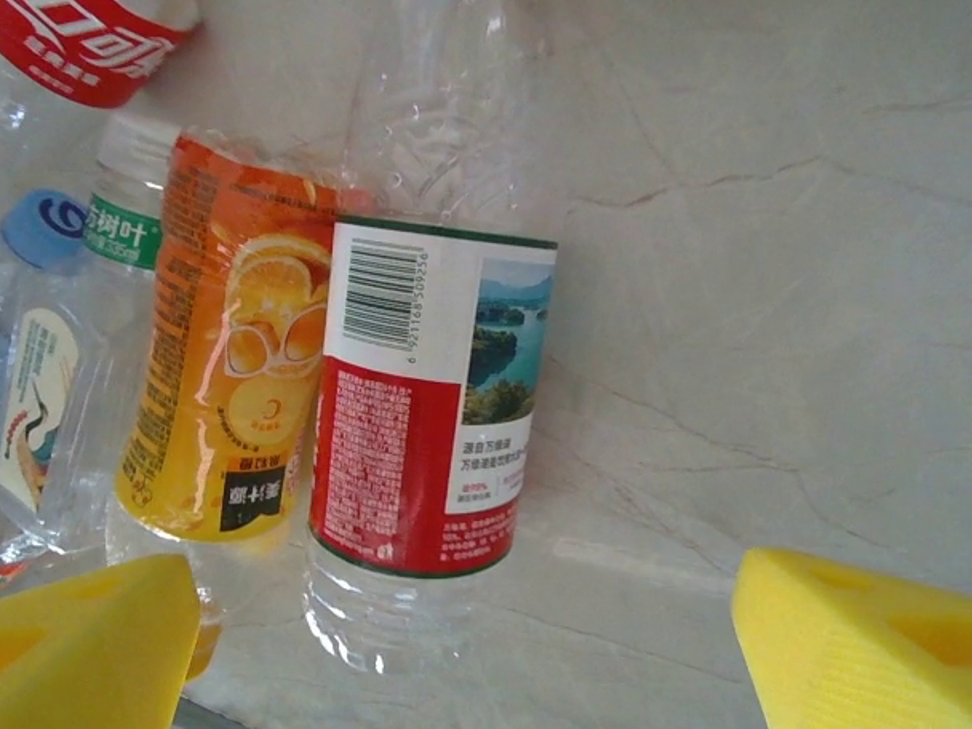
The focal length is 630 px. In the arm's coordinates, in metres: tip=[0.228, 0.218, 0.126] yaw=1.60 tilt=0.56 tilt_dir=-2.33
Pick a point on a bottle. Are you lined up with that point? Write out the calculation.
Bottle: at (445, 253)
Where the gripper would land: (610, 431)
Offset right in the picture: about -0.027 m
Offset up in the picture: about 0.054 m
Picture right, in the arm's axes = (cos(yaw), sin(yaw)) = (cos(1.60), sin(1.60)) = (-0.029, 1.000)
Picture up, in the arm's axes = (-sin(yaw), cos(yaw)) = (-1.000, -0.029)
Move = offset right * picture right + offset up * picture up = -0.027 * (-0.029, 1.000) + 0.054 * (-1.000, -0.029) = (-0.053, -0.029) m
New position = tip + move = (0.228, 0.218) + (-0.053, -0.029) = (0.175, 0.189) m
Length of the move = sqrt((-0.053)^2 + (-0.029)^2) = 0.060 m
Lined up (within 0.02 m)? 0.060 >= 0.02, so no
